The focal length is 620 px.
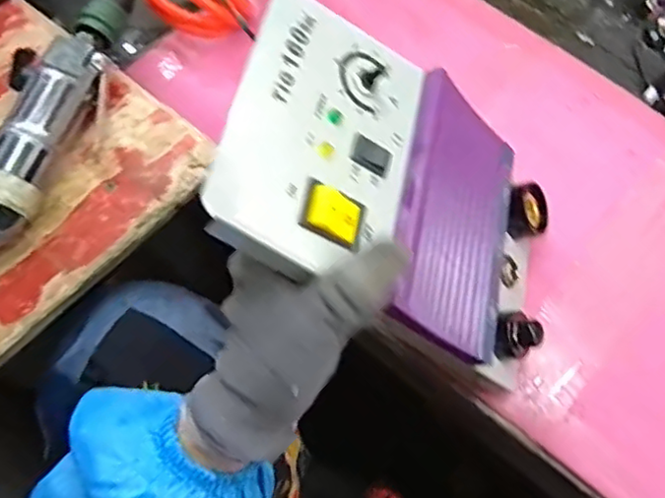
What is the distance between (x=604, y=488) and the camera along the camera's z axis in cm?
37.1

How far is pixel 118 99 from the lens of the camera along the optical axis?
0.49 m

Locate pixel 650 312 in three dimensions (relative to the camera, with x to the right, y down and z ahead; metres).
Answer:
(0.225, 0.045, 0.408)

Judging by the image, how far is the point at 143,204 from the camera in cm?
46.1

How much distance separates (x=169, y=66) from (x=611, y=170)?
1.170 feet

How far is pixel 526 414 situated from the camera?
1.269 feet

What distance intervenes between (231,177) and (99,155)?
0.24 m

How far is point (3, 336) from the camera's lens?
42.8 cm

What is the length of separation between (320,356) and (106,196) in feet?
0.81

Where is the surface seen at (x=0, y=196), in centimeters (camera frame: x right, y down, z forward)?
(-19.5, -3.1, 42.4)

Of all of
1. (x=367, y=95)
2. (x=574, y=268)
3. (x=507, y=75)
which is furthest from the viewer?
(x=507, y=75)

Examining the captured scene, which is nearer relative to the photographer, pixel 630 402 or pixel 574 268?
pixel 630 402

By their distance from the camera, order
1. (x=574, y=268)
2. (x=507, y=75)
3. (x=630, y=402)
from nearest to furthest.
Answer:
(x=630, y=402) < (x=574, y=268) < (x=507, y=75)

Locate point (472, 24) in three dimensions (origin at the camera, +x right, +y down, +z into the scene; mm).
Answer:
(117, -187, 508)

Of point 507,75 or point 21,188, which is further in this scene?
point 507,75

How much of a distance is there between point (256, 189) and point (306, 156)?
1.28 inches

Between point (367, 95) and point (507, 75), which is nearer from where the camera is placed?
point (367, 95)

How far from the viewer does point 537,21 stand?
0.54m

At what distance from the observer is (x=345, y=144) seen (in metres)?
0.31

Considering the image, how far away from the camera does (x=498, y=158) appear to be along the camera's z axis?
379 millimetres

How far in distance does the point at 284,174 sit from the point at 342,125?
0.04 metres

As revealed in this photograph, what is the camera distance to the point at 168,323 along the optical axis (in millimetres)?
460

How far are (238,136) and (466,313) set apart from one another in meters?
0.15
